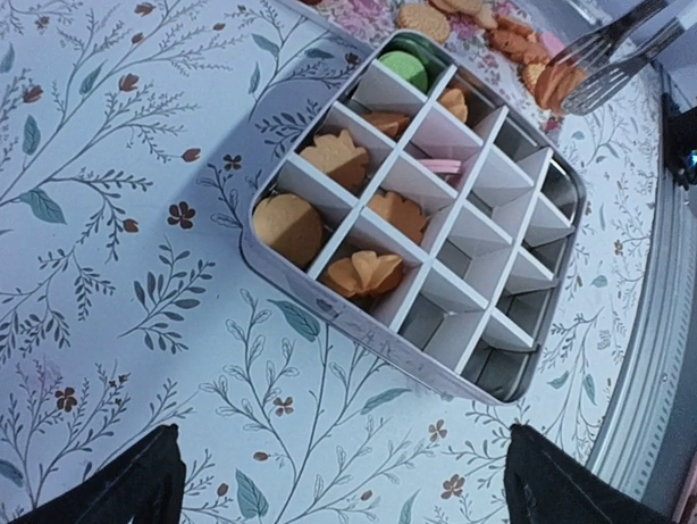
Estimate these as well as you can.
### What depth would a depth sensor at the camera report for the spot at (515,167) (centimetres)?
23.2 cm

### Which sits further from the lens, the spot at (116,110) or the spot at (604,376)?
the spot at (604,376)

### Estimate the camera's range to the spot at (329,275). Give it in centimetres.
19.9 cm

